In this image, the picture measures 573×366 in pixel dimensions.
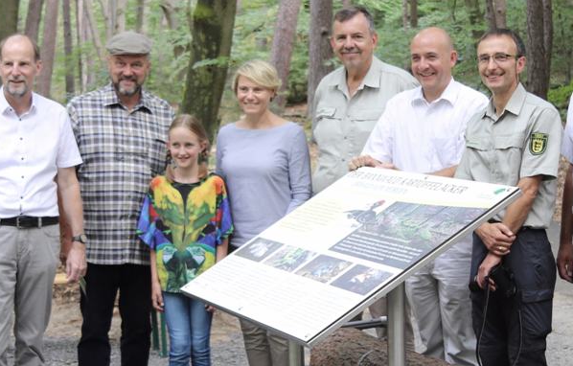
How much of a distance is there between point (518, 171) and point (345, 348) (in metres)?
1.28

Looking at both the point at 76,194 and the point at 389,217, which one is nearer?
the point at 389,217

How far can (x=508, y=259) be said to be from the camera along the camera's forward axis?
14.9 ft

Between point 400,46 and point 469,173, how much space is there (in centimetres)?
1716

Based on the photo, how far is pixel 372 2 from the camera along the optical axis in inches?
1039

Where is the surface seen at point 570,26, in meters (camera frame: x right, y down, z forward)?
(6.25, -3.46, 21.24)

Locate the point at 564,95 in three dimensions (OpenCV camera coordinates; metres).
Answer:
(4.20, -1.33, 14.56)

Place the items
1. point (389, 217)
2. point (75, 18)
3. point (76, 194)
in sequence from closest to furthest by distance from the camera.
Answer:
point (389, 217)
point (76, 194)
point (75, 18)

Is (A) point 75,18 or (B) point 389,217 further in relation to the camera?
(A) point 75,18

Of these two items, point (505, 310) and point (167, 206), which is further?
point (167, 206)

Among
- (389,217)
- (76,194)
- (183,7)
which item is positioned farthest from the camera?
(183,7)

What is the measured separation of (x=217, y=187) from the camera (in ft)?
18.6

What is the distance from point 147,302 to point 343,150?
4.87 ft

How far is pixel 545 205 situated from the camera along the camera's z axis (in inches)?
179

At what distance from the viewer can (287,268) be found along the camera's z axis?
4.19 m

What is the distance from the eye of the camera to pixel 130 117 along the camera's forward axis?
581 cm

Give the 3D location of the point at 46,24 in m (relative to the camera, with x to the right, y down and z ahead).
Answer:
(-6.06, -4.02, 25.69)

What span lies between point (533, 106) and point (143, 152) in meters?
2.35

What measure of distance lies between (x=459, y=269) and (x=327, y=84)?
1471 mm

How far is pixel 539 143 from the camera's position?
14.8ft

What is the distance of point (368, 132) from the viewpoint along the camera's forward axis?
558 cm

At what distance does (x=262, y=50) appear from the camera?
100ft

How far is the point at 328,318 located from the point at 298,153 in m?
2.23
